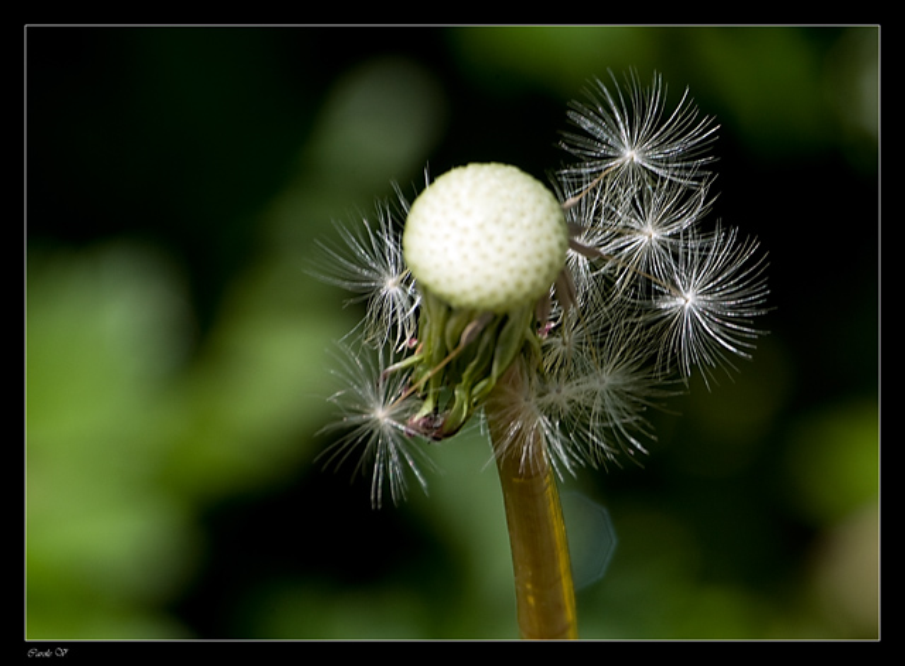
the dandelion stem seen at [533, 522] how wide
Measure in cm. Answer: Somewhere near 0.4 cm.
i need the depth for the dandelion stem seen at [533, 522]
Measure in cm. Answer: Somewhere near 10.4 cm.
